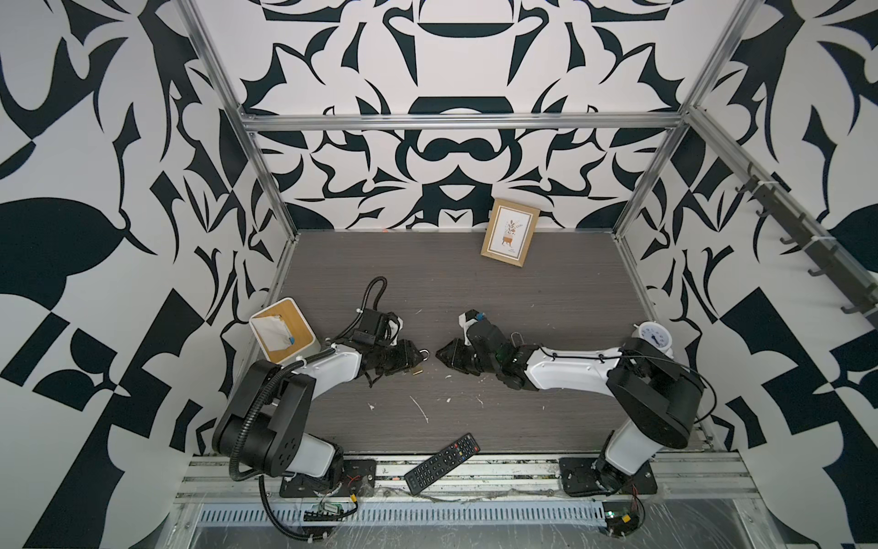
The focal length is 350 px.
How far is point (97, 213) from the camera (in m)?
0.57
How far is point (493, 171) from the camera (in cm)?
110.5
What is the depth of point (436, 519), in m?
0.71
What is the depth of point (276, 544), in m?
0.69
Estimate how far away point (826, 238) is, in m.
0.60
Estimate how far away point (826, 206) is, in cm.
61.5
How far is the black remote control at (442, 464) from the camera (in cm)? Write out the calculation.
Real span ≈ 18.2 cm
Edges: (407, 487), (477, 440)
Span in pixels = √((477 - 407)² + (487 - 440)²) = 84 px
Distance from the camera = focal length · real span / span in pixels = 350 · 18.2 / 84 = 75.8 cm
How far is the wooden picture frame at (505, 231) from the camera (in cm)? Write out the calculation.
Real span ≈ 19.5 cm
Edges: (496, 260), (514, 202)
Span in pixels = √((514 - 496)² + (260 - 202)²) = 61 px
Distance from the camera = focal length · real span / span in pixels = 350 · 19.5 / 61 = 111.9 cm
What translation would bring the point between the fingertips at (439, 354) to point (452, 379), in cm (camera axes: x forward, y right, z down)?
2.4, 3.3, 7.0
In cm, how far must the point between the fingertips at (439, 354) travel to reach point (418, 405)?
13.3
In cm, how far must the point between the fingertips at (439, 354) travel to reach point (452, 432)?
18.1
